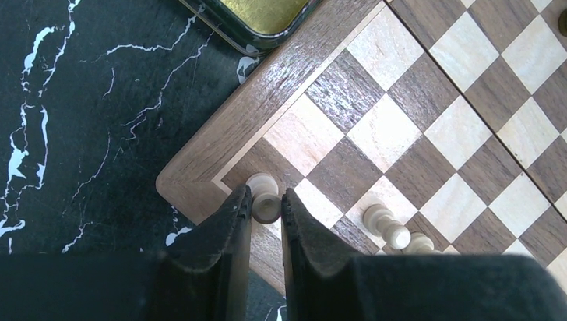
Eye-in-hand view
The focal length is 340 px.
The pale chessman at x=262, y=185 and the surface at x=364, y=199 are 5.7 cm apart.
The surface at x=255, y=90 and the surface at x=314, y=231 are 8.8 cm apart.
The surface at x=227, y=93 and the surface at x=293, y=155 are 5.1 cm apart.
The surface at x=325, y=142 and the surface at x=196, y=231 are 9.5 cm apart.
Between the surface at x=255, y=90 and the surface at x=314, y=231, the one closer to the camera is the surface at x=314, y=231.
